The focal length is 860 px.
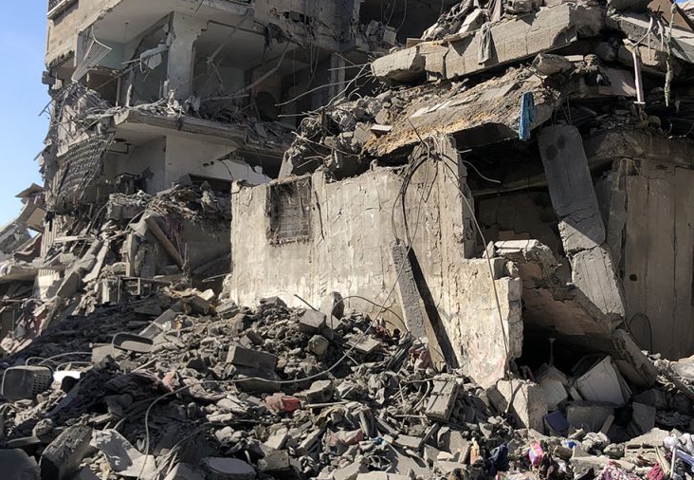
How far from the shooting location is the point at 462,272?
9036mm

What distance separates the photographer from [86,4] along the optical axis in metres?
24.2

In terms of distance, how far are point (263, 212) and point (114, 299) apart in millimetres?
5954

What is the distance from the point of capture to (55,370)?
412 inches

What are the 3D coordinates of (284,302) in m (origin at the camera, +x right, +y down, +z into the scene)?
(-0.86, 0.87, 12.06)

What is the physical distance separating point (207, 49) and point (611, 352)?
1794 centimetres

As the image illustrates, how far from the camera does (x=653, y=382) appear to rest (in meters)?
8.65

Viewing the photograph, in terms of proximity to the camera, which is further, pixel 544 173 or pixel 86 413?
pixel 544 173

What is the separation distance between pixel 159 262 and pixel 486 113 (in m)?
10.7

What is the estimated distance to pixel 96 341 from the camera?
12.0m

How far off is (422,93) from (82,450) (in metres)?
7.07

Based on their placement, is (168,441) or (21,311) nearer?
(168,441)

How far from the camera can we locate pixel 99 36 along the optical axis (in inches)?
965

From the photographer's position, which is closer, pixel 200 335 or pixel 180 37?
pixel 200 335

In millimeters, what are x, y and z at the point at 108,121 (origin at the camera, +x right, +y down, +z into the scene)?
(-5873, -2917, 21796)

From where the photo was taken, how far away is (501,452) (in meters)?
7.37

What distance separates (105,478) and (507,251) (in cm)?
424

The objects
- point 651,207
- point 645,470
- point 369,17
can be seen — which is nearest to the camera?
point 645,470

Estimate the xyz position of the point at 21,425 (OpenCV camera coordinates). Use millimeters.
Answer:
(-3121, 1787, 8459)

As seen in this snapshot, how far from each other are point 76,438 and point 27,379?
328cm

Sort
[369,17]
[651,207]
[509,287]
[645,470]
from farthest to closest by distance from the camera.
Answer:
[369,17] → [651,207] → [509,287] → [645,470]

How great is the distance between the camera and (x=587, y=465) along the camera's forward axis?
7170 millimetres

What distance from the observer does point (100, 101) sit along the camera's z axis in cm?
2269
